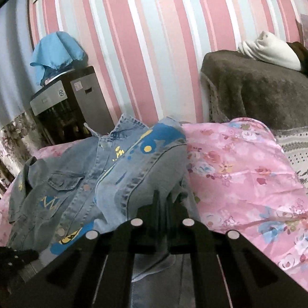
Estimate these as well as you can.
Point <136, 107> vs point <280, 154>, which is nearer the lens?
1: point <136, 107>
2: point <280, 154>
2: point <280, 154>
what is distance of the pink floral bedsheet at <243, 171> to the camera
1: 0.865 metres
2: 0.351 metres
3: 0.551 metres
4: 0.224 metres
4: 0.224 metres
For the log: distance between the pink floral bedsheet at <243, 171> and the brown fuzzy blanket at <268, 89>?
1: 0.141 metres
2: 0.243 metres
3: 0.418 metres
2: 0.243 metres
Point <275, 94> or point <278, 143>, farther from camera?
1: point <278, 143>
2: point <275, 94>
1: point <278, 143>
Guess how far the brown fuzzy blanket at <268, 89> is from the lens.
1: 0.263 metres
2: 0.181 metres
1: 0.263 metres
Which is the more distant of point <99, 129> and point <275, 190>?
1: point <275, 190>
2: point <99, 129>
2: point <99, 129>
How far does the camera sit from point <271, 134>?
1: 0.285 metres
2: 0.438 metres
1: 0.285 metres
